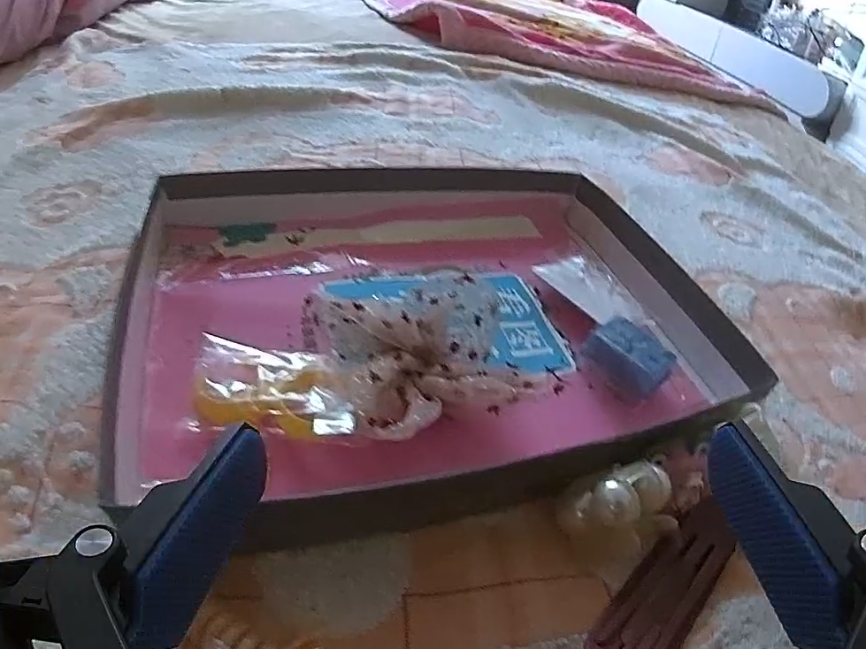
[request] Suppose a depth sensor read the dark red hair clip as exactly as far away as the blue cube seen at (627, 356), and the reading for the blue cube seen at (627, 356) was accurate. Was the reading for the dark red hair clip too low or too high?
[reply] too high
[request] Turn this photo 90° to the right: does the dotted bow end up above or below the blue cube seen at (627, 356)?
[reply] above
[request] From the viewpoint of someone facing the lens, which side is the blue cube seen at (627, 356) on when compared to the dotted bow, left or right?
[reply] left
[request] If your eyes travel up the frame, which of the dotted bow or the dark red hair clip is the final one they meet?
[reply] the dotted bow
